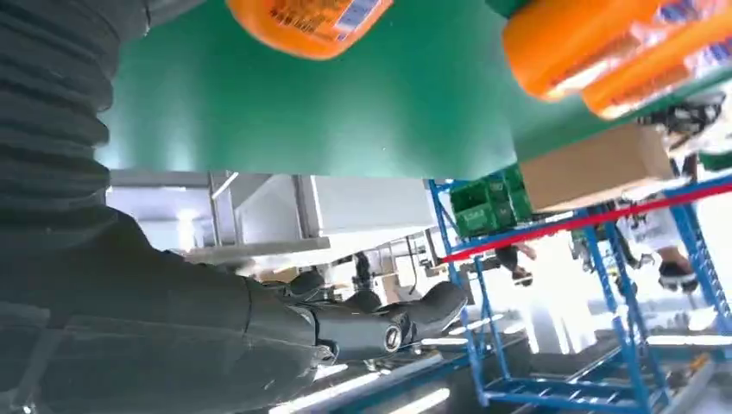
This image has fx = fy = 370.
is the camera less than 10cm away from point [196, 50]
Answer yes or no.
no

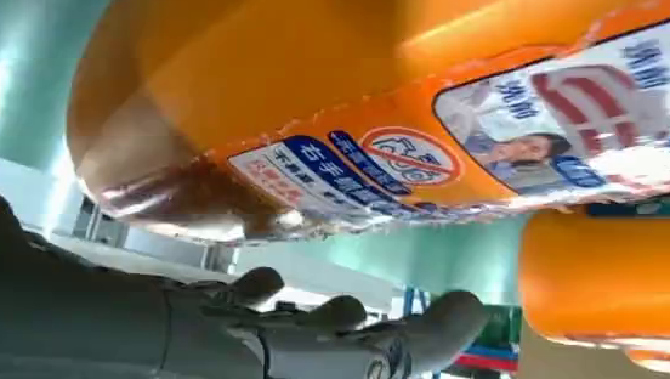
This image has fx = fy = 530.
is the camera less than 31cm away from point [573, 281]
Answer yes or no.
yes

